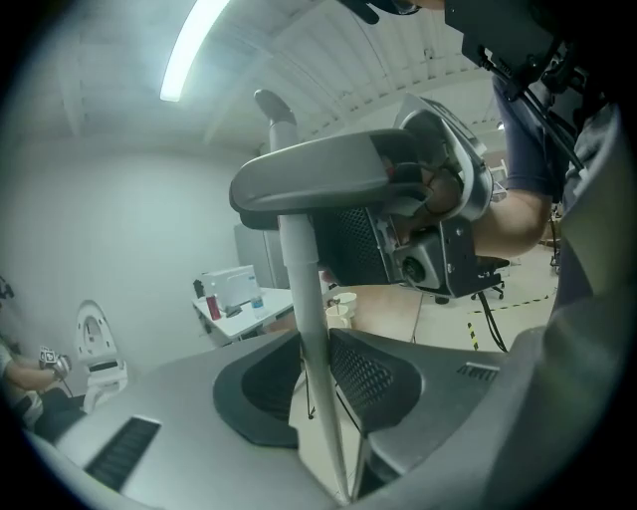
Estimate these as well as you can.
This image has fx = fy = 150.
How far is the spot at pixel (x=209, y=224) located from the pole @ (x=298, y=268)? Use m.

1.880 m

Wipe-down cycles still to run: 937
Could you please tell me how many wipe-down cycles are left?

937 cycles

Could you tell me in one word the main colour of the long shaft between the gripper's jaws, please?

White

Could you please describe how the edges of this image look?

The corners are dark and the view is curved, as with a fisheye lens.

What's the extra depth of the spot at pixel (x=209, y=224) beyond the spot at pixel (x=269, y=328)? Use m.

0.874 m

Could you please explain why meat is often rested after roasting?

Resting lets the juices settle back into the meat, so less is lost when it is carved.

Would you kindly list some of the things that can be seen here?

In view are a gripper, a long shaft, a table with items on it, a toilet, a ceiling light and parts of people.

